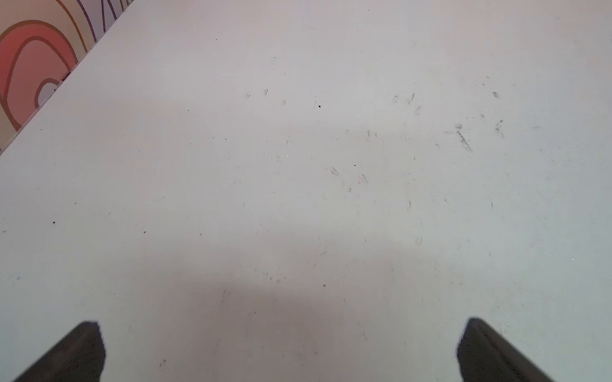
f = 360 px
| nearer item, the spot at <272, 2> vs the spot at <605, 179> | The spot at <605, 179>. |
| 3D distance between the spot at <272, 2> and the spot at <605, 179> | 0.287 meters. |
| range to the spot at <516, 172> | 0.223 meters. |
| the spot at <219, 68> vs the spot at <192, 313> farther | The spot at <219, 68>. |
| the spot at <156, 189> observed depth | 0.214 meters. |
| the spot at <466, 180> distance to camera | 0.219 meters. |
